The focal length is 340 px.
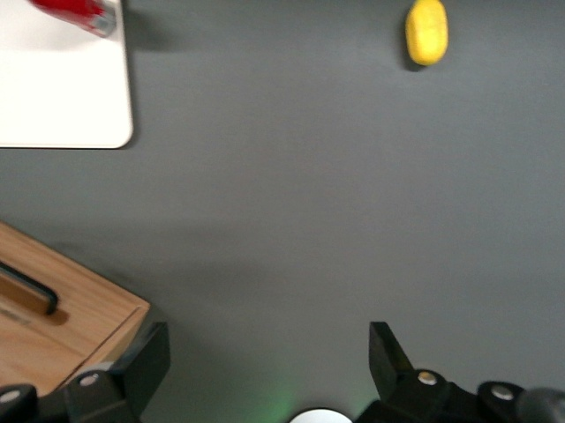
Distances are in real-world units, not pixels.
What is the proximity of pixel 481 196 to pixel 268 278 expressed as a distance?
0.37m

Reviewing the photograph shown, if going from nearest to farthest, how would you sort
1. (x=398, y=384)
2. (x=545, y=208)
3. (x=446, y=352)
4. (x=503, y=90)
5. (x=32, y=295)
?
(x=398, y=384) → (x=32, y=295) → (x=503, y=90) → (x=545, y=208) → (x=446, y=352)

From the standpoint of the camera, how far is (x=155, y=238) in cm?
57.2

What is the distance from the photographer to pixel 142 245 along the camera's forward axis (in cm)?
57.6

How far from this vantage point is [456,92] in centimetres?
50.5

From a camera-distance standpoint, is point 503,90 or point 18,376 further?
point 503,90

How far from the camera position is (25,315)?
17.66 inches

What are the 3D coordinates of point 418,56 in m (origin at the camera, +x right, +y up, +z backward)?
(0.179, 0.211, -0.457)

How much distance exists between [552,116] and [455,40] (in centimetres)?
18.9

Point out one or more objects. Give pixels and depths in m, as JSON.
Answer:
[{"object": "tray", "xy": [53, 97], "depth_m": 0.520}, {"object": "bottle", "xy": [79, 15], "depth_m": 0.421}]

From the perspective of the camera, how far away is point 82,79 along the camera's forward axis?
513 mm

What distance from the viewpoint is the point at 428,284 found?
1.895 ft

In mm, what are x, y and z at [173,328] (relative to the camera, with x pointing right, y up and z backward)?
(-204, -211, -612)

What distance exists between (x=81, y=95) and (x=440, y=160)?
1.853 ft

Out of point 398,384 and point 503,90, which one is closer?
point 398,384

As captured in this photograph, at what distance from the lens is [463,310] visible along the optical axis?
1.927ft

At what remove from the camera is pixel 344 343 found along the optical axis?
608 millimetres

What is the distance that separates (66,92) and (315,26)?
391mm
